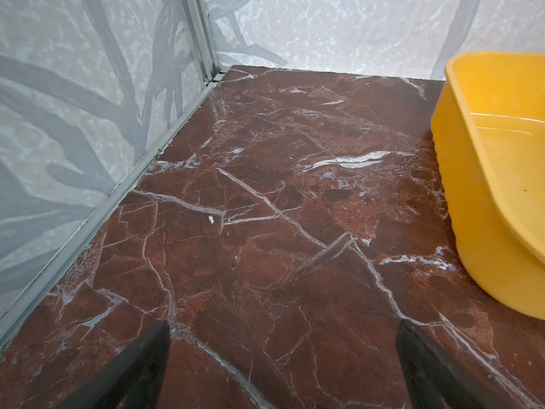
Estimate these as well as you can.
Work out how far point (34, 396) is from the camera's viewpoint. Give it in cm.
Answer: I'd say 15 cm.
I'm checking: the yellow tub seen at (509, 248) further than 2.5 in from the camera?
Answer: Yep.
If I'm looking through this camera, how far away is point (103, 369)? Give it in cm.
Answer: Depth: 7 cm.
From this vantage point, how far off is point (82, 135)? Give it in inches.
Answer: Estimated at 11 in.
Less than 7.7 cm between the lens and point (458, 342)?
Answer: Nope.
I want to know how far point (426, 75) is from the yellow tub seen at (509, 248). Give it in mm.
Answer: Close to 333 mm.
